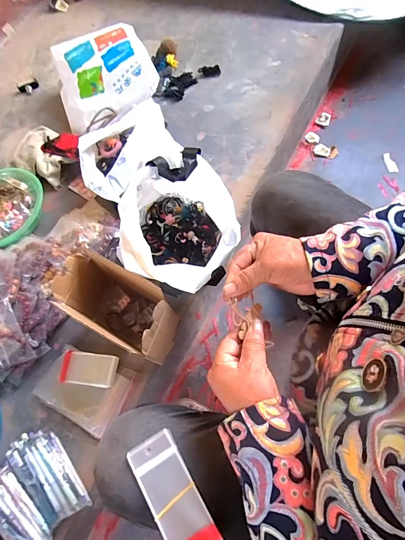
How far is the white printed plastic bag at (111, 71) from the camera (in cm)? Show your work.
Edge pixels: (60, 94), (152, 62)
Actual size ≈ 28.4 cm
Size in pixels = √((152 - 60)² + (94 - 62)²) = 97 px
Focal length ≈ 320 px
Distance = focal length × actual size / size in pixels = 320 × 28.4 / 97 = 93.7 cm
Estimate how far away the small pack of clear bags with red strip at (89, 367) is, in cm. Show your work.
Edge pixels: (61, 364), (116, 372)
Actual size ≈ 11.9 cm
Size in pixels = √((116 - 61)² + (372 - 364)²) = 56 px
Distance = focal length × actual size / size in pixels = 320 × 11.9 / 56 = 68.0 cm
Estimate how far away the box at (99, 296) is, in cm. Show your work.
Edge pixels: (54, 277), (173, 345)
Actual size ≈ 27.4 cm
Size in pixels = √((173 - 54)² + (345 - 277)²) = 137 px
Distance = focal length × actual size / size in pixels = 320 × 27.4 / 137 = 64.0 cm
